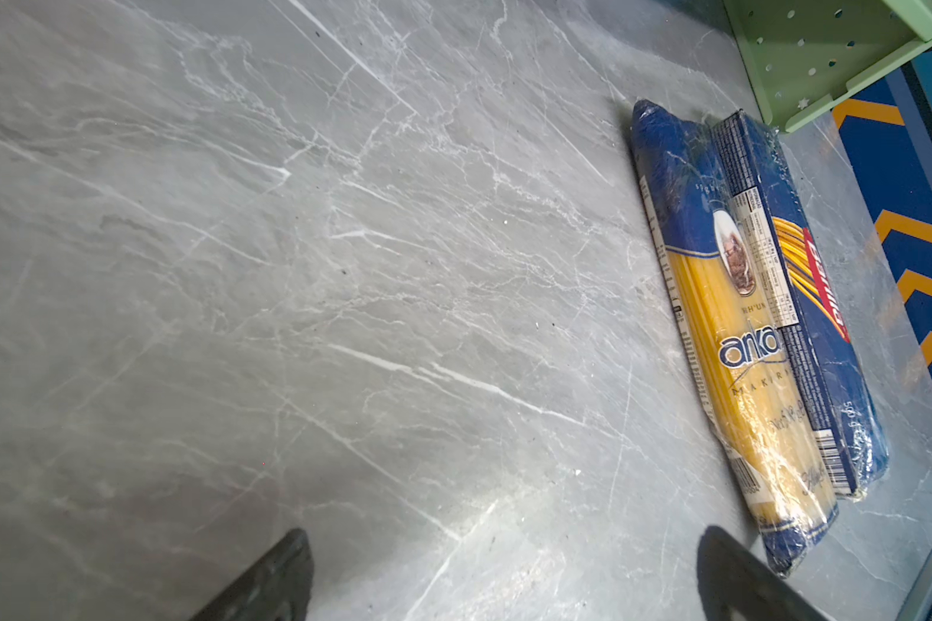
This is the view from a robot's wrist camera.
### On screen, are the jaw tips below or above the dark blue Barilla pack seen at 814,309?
Below

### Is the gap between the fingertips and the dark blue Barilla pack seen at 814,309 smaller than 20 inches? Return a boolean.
True

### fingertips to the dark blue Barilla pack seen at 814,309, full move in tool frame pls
Right: 8.7 inches, down: 1.1 inches and forward: 7.5 inches

